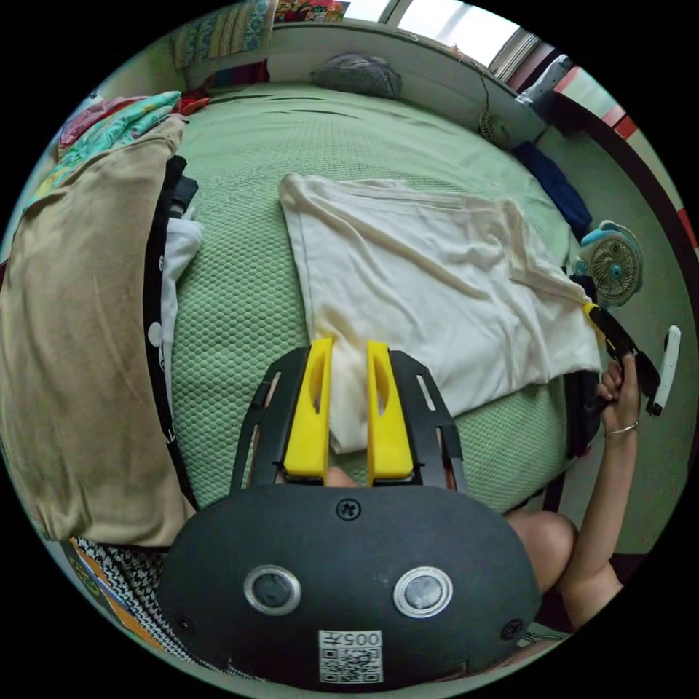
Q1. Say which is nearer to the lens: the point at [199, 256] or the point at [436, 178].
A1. That's the point at [199, 256].

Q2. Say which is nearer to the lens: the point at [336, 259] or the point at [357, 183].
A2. That's the point at [336, 259].

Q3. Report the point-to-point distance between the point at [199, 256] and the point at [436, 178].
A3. My estimate is 41.0 cm.

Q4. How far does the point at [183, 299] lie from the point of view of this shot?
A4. It's roughly 15.2 cm from the lens.

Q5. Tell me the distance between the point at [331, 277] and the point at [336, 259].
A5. Just about 2.5 cm.

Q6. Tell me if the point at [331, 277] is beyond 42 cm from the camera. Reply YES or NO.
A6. NO

